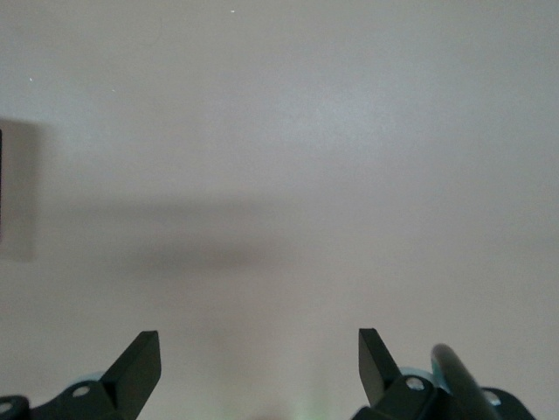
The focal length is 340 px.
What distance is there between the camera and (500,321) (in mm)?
633

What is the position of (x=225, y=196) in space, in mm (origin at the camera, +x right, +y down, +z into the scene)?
(-100, -27, 604)

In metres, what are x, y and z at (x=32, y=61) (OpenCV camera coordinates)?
(-0.425, -0.255, 0.572)

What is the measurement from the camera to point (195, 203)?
606 millimetres

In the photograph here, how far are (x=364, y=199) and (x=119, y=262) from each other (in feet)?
1.525

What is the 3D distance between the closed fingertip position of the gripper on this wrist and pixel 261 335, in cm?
51.2

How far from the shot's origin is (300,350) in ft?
2.125

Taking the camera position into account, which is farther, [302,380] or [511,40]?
[302,380]

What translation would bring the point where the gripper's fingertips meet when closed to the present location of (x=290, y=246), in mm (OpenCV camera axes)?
(27, 4, 452)

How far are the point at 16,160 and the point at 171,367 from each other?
1.559ft

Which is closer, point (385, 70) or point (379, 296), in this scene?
point (385, 70)

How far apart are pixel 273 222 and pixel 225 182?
0.366 feet

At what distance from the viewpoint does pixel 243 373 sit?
2.153ft

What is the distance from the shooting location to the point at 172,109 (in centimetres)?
58.2

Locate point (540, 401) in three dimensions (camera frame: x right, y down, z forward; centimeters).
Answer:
(50.5, 37.1, 65.7)

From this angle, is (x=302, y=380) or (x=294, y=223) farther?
(x=302, y=380)

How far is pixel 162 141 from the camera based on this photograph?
590 millimetres

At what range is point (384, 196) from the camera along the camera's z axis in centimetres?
60.0

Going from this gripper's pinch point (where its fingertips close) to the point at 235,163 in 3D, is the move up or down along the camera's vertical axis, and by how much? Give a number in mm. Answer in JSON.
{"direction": "up", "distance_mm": 144}

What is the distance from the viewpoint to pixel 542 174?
0.590m

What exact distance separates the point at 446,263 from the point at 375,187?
0.643 feet

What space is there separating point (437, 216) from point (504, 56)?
0.288 m

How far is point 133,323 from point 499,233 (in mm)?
701

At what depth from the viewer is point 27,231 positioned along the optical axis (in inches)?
24.30

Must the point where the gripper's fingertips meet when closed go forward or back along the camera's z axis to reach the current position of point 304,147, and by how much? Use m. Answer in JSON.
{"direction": "forward", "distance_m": 0.425}
